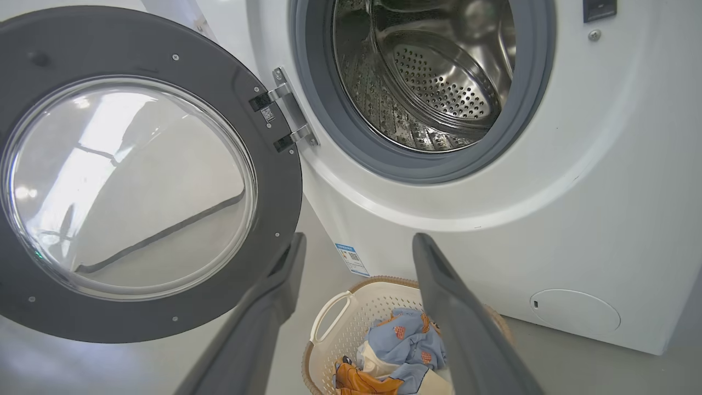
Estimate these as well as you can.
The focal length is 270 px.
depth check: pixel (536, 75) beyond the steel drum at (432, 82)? nope
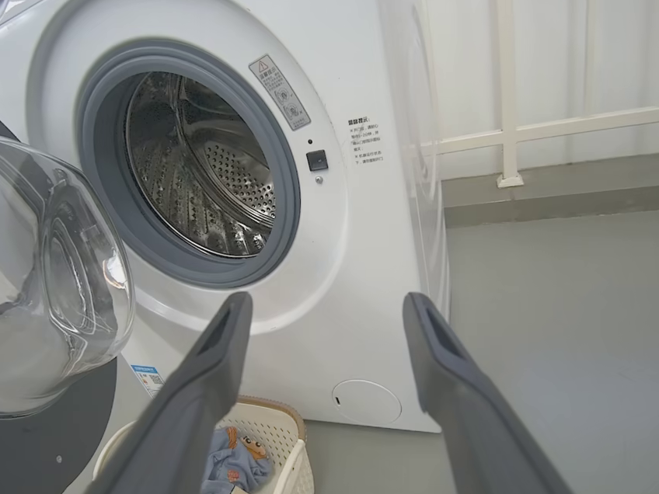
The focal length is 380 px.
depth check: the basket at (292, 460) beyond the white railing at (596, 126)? nope
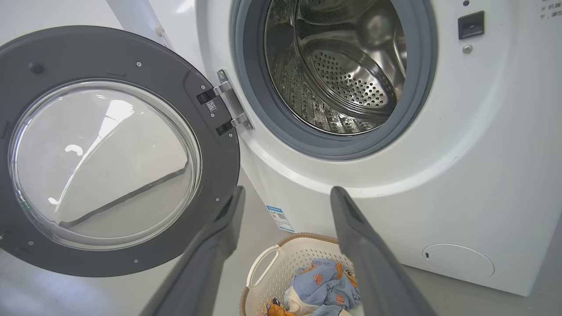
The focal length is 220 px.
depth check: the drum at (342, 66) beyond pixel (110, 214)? yep
